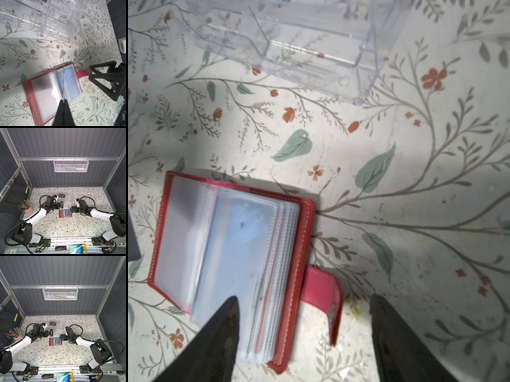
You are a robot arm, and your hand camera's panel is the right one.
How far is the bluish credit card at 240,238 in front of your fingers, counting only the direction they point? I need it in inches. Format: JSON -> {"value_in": 2.3}
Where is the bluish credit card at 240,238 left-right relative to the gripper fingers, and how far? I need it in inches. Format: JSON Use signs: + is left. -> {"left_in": 2.0}
